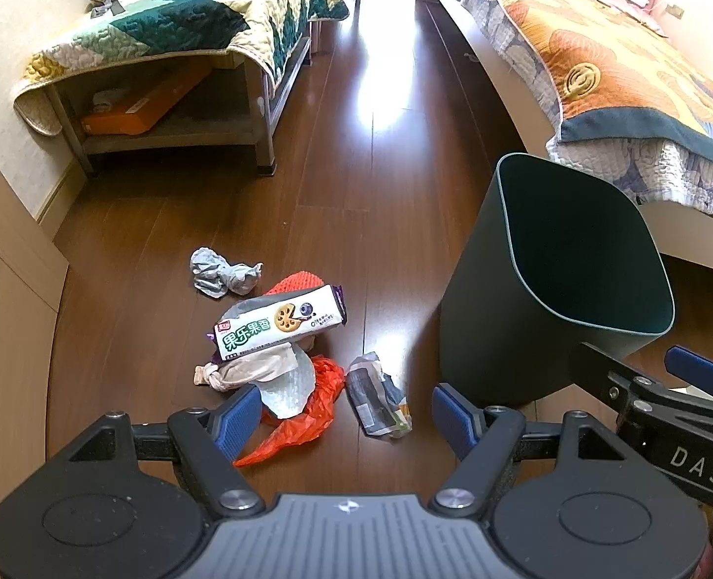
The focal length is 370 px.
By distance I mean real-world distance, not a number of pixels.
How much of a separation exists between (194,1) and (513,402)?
29.28 inches

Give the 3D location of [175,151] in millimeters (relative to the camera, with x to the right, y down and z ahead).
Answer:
(-398, -306, 710)

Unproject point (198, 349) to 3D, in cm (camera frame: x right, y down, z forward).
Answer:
(-22.8, 8.5, 49.6)

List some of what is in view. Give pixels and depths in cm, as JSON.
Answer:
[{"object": "white biscuit packet", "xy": [280, 326], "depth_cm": 44.2}, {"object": "crushed grey packet", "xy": [378, 403], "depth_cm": 45.2}, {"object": "crumpled red plastic bag", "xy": [309, 407], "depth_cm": 42.2}, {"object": "dark green bin", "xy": [493, 319], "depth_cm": 32.8}, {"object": "crumpled grey paper ball", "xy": [220, 277], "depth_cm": 53.3}, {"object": "knotted beige wrapper", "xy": [238, 373], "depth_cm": 43.9}]

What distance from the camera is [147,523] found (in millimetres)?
45

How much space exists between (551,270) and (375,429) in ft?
1.068

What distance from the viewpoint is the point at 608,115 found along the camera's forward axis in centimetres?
33.2

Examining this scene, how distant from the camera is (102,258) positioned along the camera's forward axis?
0.562m

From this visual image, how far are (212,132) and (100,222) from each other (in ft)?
0.955

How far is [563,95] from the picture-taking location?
1.337 feet

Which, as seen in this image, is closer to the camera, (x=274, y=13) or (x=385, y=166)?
(x=274, y=13)

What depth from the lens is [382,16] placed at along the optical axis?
1.258 metres

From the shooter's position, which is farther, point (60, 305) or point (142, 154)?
point (142, 154)

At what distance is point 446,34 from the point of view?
3.990ft

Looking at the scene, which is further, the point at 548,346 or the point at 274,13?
the point at 274,13

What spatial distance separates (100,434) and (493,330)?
0.325 meters

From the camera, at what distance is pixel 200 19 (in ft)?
1.293

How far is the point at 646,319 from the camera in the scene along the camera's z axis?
12.15 inches
